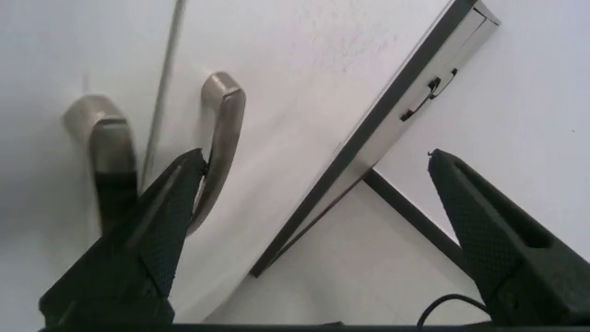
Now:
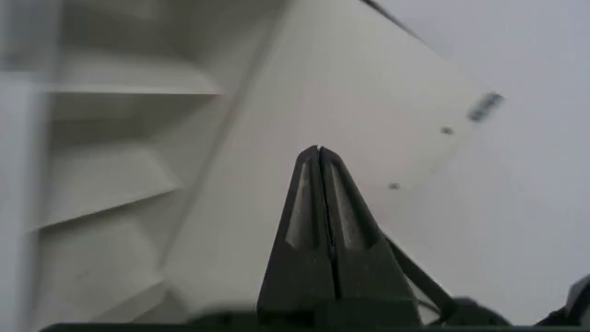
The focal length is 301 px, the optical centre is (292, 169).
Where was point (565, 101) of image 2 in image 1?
out of view
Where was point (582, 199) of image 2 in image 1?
out of view
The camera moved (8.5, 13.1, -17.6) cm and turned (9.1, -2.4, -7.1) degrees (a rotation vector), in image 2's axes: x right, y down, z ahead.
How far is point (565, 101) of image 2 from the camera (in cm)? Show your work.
In image 1: out of view, so can't triangulate
Depth ~ 55.8 cm
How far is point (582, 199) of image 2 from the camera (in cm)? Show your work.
In image 1: out of view, so can't triangulate
Depth ~ 57.2 cm
